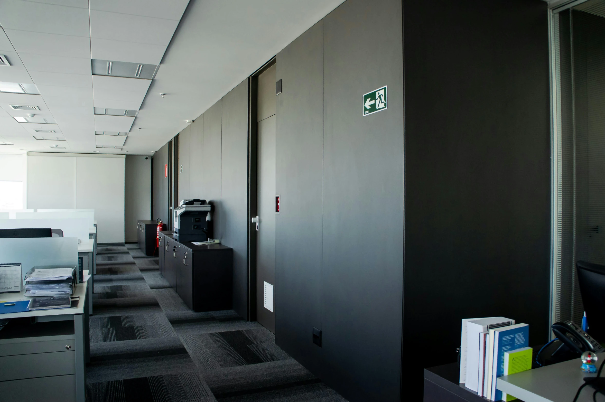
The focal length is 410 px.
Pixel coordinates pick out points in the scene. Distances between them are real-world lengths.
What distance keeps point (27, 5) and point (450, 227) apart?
3.03 m

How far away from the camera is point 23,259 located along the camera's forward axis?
2611mm

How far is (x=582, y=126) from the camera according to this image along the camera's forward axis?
2.69 m

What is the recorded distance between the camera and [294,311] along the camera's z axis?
3.36 meters

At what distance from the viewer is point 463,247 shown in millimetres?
2381

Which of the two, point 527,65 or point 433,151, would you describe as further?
point 527,65

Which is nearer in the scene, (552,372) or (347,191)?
(552,372)

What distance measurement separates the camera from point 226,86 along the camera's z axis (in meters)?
5.00

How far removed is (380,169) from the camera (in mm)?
2354

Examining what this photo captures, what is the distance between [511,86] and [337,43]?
1.15m

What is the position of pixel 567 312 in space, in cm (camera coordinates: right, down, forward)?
(174, 73, 272)

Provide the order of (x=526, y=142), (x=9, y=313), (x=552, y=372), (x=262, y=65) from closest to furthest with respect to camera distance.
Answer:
(x=552, y=372) < (x=9, y=313) < (x=526, y=142) < (x=262, y=65)

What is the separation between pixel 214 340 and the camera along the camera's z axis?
3.86 meters

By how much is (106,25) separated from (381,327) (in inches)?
112

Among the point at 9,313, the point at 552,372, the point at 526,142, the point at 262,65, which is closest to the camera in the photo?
the point at 552,372

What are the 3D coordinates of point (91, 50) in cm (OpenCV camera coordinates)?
(-181, -129, 356)

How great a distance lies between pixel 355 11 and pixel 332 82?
47 cm

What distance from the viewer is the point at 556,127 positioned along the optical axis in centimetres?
274

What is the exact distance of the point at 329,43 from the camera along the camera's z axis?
9.55 feet

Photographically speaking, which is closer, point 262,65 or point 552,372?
point 552,372

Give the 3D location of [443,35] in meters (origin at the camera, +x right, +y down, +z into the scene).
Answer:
(0.79, -0.93, 2.33)

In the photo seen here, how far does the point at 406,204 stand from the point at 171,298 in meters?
4.17

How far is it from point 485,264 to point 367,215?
2.50ft
